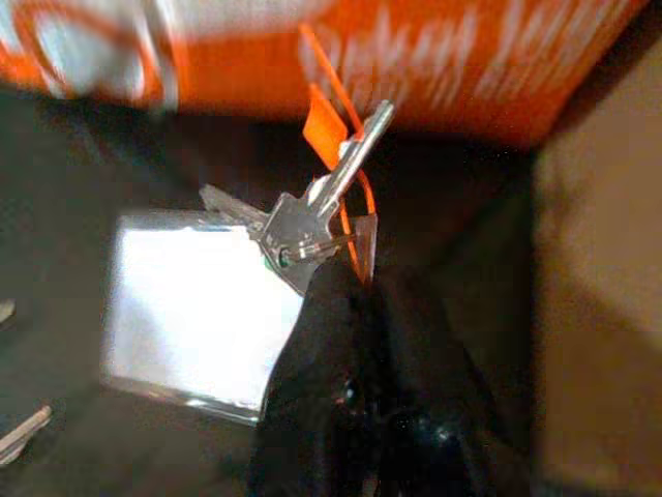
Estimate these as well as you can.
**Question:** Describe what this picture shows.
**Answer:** A black gripper is holding silver keys with an orange tie and a bright white rectangular tag beside them, near a blurry orange surface with white lettering.

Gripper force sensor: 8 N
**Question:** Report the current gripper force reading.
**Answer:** The gripper force reading is 8 N.

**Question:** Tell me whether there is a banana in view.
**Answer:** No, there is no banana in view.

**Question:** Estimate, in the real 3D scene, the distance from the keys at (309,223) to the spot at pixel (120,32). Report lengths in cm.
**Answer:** It comes to 9.6 cm.

